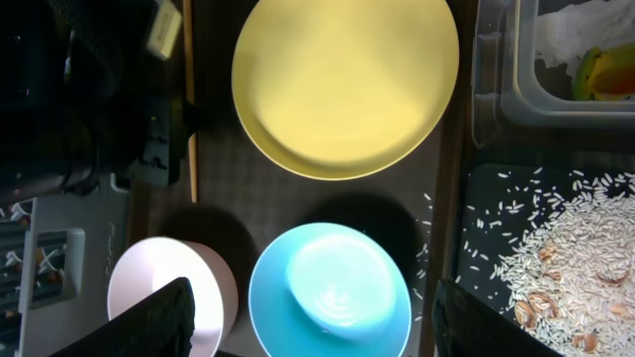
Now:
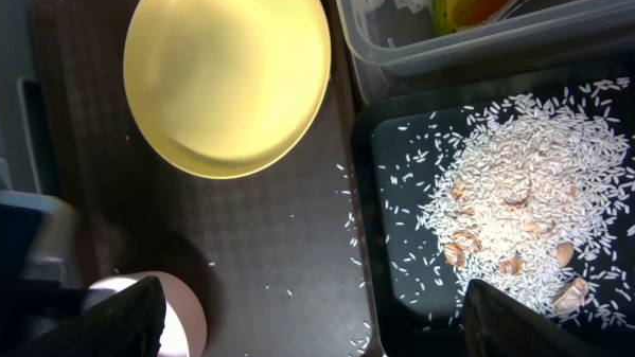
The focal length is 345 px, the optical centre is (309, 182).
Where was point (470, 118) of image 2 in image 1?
[577, 183]
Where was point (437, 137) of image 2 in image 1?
[537, 193]
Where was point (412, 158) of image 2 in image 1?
[505, 207]
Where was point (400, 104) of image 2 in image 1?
[509, 151]
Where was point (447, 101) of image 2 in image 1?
[557, 161]
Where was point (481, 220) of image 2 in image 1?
[566, 288]
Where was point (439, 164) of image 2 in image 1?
[532, 220]
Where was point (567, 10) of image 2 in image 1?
out of view
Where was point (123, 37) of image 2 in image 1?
[239, 15]
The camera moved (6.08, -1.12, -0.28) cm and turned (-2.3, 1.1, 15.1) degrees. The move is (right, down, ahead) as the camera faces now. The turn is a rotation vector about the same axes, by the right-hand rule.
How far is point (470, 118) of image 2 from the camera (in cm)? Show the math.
In image 1: (577, 183)
Lens distortion: small
Without the rotation = (577, 183) rotated by (2.3, -1.1, -15.1) degrees = (557, 101)
Parallax in x = 557 - 470 = 87 px
Pixels from centre = 557 - 309 = 248 px
Depth = (focal length · move right - pixels from centre · move ahead) / parallax = (345 · 6.08 - 248 · (-0.28)) / 87 = (2097.6 - (-69.44)) / 87 = 2167.04 / 87 = 24.9 cm
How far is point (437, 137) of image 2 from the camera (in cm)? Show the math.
In image 1: (537, 193)
Lens distortion: small
Without the rotation = (537, 193) rotated by (2.3, -1.1, -15.1) degrees = (522, 121)
Parallax in x = 522 - 437 = 85 px
Pixels from centre = 522 - 309 = 213 px
Depth = (focal length · move right - pixels from centre · move ahead) / parallax = (345 · 6.08 - 213 · (-0.28)) / 85 = (2097.6 - (-59.64)) / 85 = 2157.24 / 85 = 25.4 cm
